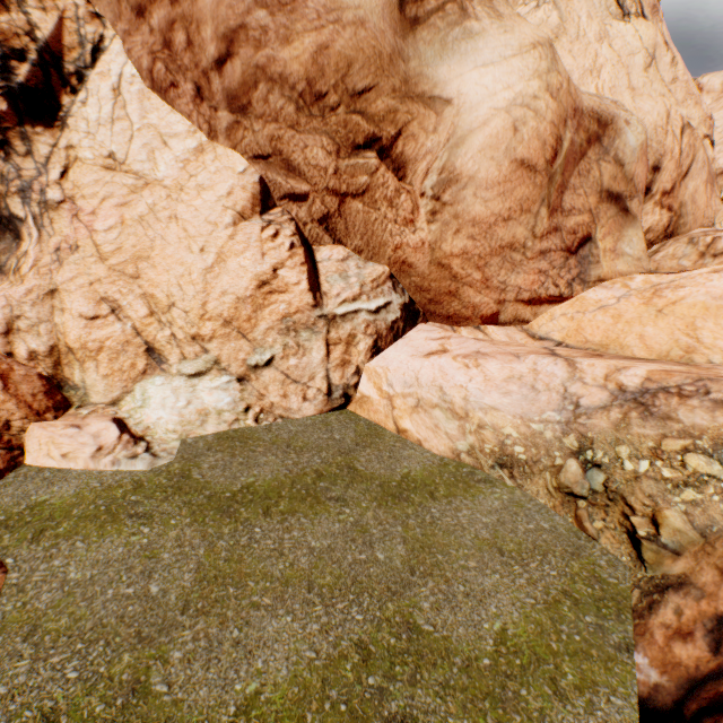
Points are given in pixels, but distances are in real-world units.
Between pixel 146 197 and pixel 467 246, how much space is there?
27.6 feet

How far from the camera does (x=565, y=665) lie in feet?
13.9

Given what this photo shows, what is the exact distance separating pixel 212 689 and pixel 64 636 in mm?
1731

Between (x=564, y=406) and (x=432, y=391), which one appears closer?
(x=564, y=406)

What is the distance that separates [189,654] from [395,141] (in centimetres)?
1046

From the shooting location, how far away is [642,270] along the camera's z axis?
36.5 feet

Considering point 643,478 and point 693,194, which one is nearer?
point 643,478

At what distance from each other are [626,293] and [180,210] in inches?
471

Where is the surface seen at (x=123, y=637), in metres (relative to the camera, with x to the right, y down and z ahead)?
(-2.60, 3.02, 3.96)

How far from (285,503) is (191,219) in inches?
286

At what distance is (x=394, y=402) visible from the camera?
8.60 metres

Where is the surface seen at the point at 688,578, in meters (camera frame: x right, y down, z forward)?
(4.22, 2.81, 4.67)

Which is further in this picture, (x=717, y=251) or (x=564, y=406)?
(x=717, y=251)

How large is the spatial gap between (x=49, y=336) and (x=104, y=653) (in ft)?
22.0

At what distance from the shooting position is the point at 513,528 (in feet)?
20.2

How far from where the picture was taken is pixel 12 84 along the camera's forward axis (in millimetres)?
8547

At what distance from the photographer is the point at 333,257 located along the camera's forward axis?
10289mm

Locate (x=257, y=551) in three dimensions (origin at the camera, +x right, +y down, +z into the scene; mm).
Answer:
(-1484, 2703, 5133)

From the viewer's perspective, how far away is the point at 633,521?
18.5 ft

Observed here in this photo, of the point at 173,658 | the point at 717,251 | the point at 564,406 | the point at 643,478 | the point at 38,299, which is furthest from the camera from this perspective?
the point at 717,251

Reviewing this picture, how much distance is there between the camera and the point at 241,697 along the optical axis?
3.65 meters

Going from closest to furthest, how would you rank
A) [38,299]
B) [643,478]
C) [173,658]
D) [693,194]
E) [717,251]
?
[173,658], [643,478], [38,299], [717,251], [693,194]

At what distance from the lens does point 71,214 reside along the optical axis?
8.66 metres
